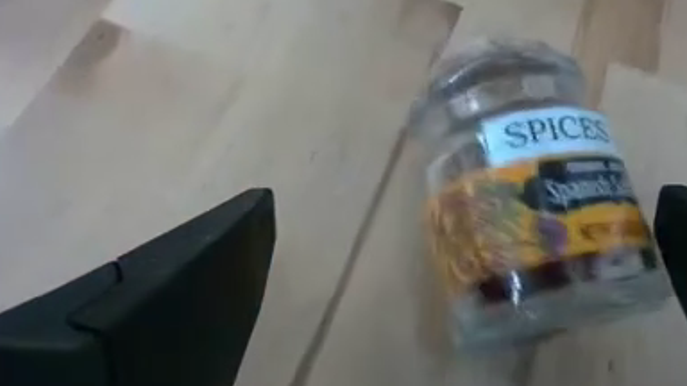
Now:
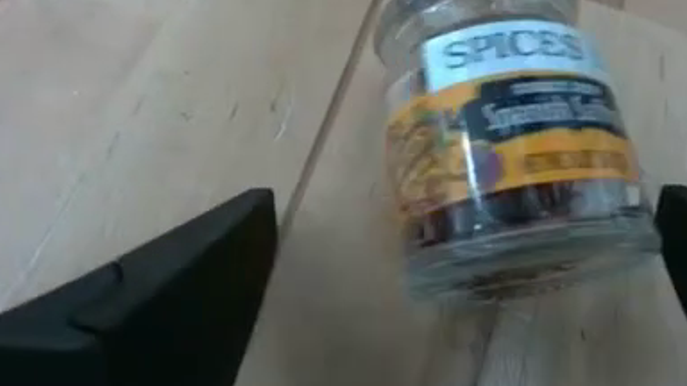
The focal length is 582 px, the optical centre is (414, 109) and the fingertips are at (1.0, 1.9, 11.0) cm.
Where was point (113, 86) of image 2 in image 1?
[207, 130]
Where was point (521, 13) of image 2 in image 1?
[543, 98]
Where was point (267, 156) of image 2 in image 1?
[334, 204]
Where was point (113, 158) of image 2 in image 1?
[206, 196]
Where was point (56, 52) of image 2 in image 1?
[160, 98]
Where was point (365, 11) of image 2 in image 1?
[423, 72]
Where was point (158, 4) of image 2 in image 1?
[245, 58]
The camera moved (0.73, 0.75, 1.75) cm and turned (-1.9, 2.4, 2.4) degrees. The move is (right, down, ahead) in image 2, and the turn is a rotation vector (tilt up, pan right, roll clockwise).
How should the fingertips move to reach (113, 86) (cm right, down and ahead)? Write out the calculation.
In image 1: (207, 130)
Lens distortion: small
Without the rotation = (207, 130) rotated by (1.9, -2.4, -2.4) degrees = (180, 120)
Disparity in x = 180 − 113 = 67 px
Pixels from centre = 180 − 414 = -234 px
Depth = (focal length × move right − pixels from centre × move ahead) ÷ disparity = (582 × 0.73 − (-234) × 1.75) ÷ 67 = (424.86 − (-409.5)) ÷ 67 = 834.36 ÷ 67 = 12.5 cm
Right of the camera = (x − centre x) × depth ÷ focal length = (113 − 414) × 12.5 ÷ 582 = -6.5 cm
Down from the camera = (y − centre y) × depth ÷ focal length = (86 − 109) × 12.5 ÷ 582 = -0.5 cm
From the fingertips = (right, down, depth) − fingertips = (-6.5, -0.5, 12.5) − (1.0, 1.9, 11.0) = (-7.5, -2.4, 1.5) cm
Between the fingers? no
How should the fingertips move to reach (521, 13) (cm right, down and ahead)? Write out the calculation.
In image 1: (543, 98)
Lens distortion: small
Without the rotation = (543, 98) rotated by (1.9, -2.4, -2.4) degrees = (517, 74)
Disparity in y = 74 − 13 = 61 px
Pixels from centre = 74 − 109 = -35 px
Depth = (focal length × move down − pixels from centre × move ahead) ÷ disparity = (582 × 0.75 − (-35) × 1.75) ÷ 61 = (436.5 − (-61.25)) ÷ 61 = 497.75 ÷ 61 = 8.2 cm
Right of the camera = (x − centre x) × depth ÷ focal length = (521 − 414) × 8.2 ÷ 582 = 1.5 cm
Down from the camera = (y − centre y) × depth ÷ focal length = (13 − 109) × 8.2 ÷ 582 = -1.4 cm
From the fingertips = (right, down, depth) − fingertips = (1.5, -1.4, 8.2) − (1.0, 1.9, 11.0) = (0.5, -3.3, -2.8) cm
Between the fingers? no
